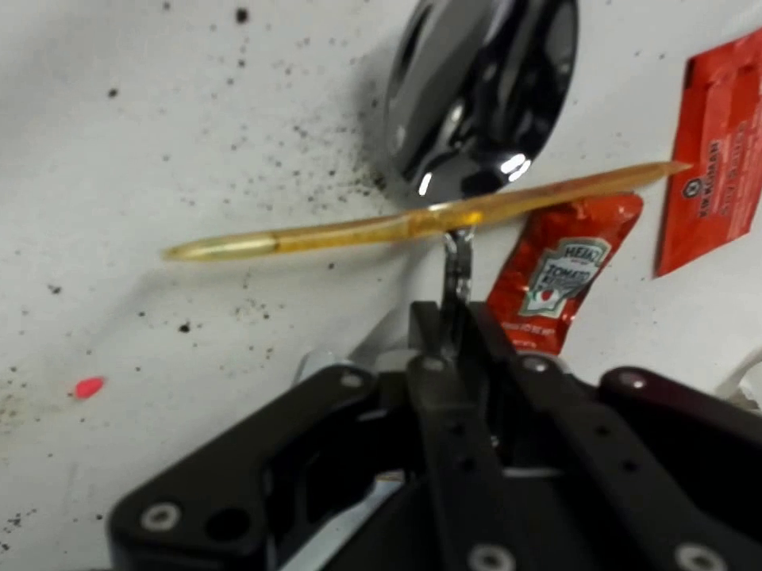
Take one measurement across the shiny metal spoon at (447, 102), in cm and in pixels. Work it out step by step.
Physical size ≈ 4.1 cm
Opposite edges: (383, 102), (563, 102)
Size in pixels = 563 − 383 = 180 px
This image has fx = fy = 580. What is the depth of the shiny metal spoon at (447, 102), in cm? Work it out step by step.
Distance = focal length × physical size ÷ size in pixels = 580 × 4.1 ÷ 180 = 13.2 cm
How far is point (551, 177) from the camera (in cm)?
17.5
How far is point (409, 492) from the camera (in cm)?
9.1
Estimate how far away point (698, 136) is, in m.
0.190
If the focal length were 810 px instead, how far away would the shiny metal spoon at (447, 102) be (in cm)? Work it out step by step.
Distance = focal length × physical size ÷ size in pixels = 810 × 4.1 ÷ 180 = 18.4 cm
